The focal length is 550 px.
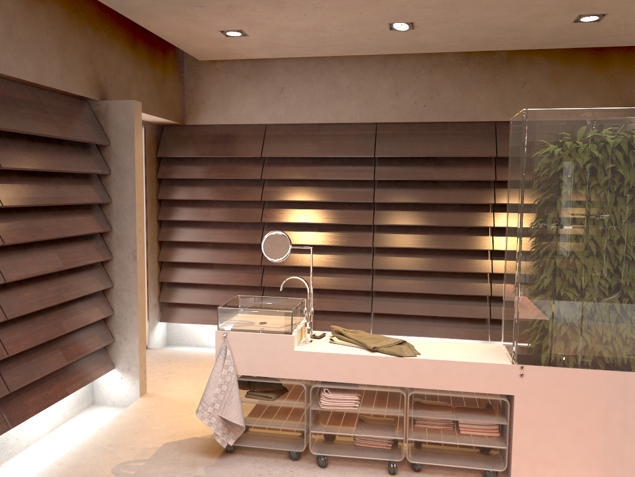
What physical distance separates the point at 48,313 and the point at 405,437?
7.18ft

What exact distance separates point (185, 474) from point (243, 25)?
8.94 feet

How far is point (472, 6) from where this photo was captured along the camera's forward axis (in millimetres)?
3200

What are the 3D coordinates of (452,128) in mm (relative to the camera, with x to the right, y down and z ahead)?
(1126, -914, 4592)

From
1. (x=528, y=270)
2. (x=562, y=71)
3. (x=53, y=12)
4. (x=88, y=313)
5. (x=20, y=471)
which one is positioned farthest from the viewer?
(x=562, y=71)

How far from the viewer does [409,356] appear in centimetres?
274

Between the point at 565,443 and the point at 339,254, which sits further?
the point at 339,254

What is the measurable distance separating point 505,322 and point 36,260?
2540 millimetres

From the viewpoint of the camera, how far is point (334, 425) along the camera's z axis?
2910mm

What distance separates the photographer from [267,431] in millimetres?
3088

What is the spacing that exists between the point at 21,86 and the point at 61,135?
0.32m

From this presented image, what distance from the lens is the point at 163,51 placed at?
14.8 ft

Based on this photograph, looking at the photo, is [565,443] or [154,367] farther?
[154,367]

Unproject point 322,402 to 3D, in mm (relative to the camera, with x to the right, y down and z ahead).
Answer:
(24, 836, 2812)

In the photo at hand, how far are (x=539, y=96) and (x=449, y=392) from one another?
9.08ft

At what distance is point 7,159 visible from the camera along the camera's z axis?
2.76 meters

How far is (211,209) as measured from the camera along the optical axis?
4.96 m

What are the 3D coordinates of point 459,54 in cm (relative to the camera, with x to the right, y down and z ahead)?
(115, -149, 448)

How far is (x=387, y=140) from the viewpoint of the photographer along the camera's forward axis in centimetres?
464

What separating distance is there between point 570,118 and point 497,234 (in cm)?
214

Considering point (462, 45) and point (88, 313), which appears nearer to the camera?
point (88, 313)

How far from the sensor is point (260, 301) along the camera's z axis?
126 inches

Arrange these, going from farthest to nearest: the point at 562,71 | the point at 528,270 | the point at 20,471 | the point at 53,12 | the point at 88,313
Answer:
1. the point at 562,71
2. the point at 88,313
3. the point at 53,12
4. the point at 20,471
5. the point at 528,270
